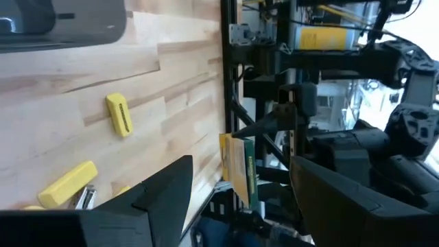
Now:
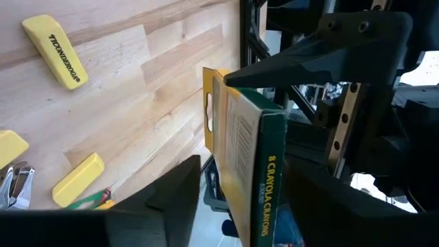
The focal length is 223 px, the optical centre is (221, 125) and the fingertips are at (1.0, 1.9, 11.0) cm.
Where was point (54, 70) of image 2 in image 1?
[117, 124]
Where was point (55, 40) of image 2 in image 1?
[121, 106]
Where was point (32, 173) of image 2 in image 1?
[95, 194]
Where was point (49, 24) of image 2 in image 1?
[119, 97]
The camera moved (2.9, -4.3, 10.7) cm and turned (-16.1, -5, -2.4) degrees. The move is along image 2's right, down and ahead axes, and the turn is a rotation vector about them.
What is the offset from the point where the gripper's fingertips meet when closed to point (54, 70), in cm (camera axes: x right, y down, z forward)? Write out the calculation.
In image 1: (117, 124)
Lens distortion: small
Corrected for the turn = (117, 124) rotated by (16.1, 5, 2.4) degrees = (137, 57)
Parallax in x = 137 - 54 = 83 px
Pixels from centre = 137 - 221 = -84 px
Depth = (focal length * move right - pixels from centre * move ahead) / parallax = (223 * 2.9 - (-84) * 10.7) / 83 = (646.7 - (-898.8)) / 83 = 1545.5 / 83 = 18.6 cm
Right of the camera: about -14.1 cm
Down from the camera: about -4.7 cm
From the fingertips = (right, down, depth) - fingertips = (-14.1, -4.7, 18.6) - (1.0, 1.9, 11.0) = (-15.1, -6.6, 7.6) cm
Between the fingers? no
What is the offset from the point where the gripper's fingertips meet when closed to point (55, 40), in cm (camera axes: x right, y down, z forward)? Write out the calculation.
In image 1: (121, 106)
Lens distortion: small
Corrected for the turn = (121, 106) rotated by (16.1, 5, 2.4) degrees = (140, 37)
Parallax in x = 140 - 55 = 85 px
Pixels from centre = 140 - 221 = -81 px
Depth = (focal length * move right - pixels from centre * move ahead) / parallax = (223 * 2.9 - (-81) * 10.7) / 85 = (646.7 - (-866.7)) / 85 = 1513.4 / 85 = 17.8 cm
Right of the camera: about -13.5 cm
Down from the camera: about -6.9 cm
From the fingertips = (right, down, depth) - fingertips = (-13.5, -6.9, 17.8) - (1.0, 1.9, 11.0) = (-14.5, -8.8, 6.8) cm
Between the fingers? no
